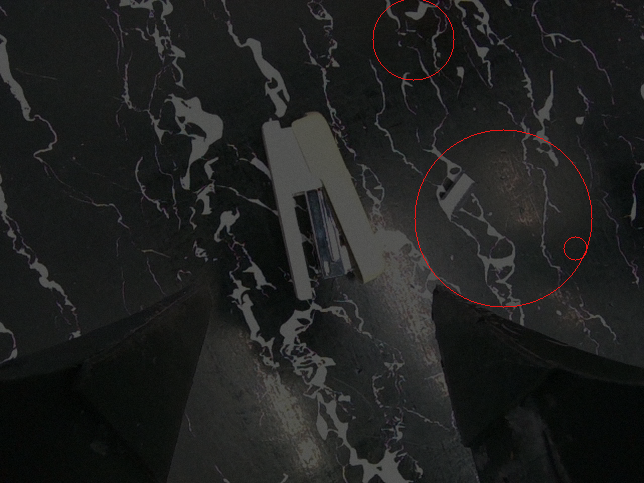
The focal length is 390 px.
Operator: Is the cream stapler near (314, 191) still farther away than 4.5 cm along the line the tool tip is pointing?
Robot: Yes
